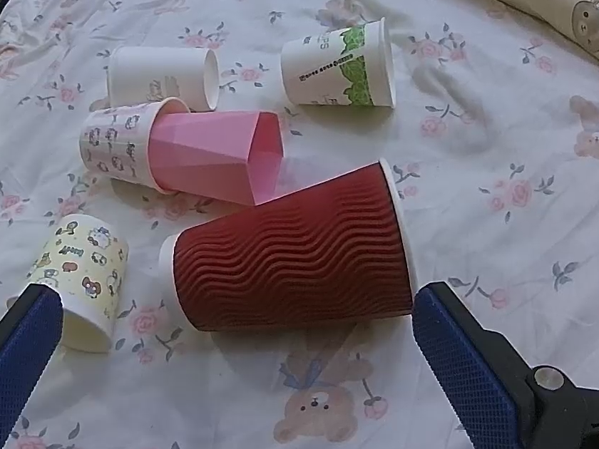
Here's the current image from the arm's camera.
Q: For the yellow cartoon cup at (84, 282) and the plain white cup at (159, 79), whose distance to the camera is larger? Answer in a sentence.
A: Out of the yellow cartoon cup at (84, 282) and the plain white cup at (159, 79), the one further from the camera is the plain white cup.
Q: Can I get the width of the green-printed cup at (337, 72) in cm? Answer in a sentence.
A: The physical width of the green-printed cup at (337, 72) comes out to 5.8 cm.
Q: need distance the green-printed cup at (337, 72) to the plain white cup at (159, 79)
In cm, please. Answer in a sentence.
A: The green-printed cup at (337, 72) and the plain white cup at (159, 79) sit about 14.2 cm from each other.
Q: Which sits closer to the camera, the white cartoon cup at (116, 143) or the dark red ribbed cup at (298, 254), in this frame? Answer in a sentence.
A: Between the white cartoon cup at (116, 143) and the dark red ribbed cup at (298, 254), the lens is nearest to the dark red ribbed cup.
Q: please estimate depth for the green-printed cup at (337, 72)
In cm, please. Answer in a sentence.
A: Looking through the camera, the green-printed cup at (337, 72) is about 31.3 cm away.
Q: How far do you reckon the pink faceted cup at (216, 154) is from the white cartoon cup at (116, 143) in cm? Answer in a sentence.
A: A string stretched from the pink faceted cup at (216, 154) to the white cartoon cup at (116, 143) would measure 8.2 cm.
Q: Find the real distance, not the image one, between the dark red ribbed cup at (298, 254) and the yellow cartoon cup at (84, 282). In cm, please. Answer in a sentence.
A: A string stretched from the dark red ribbed cup at (298, 254) to the yellow cartoon cup at (84, 282) would measure 12.6 cm.
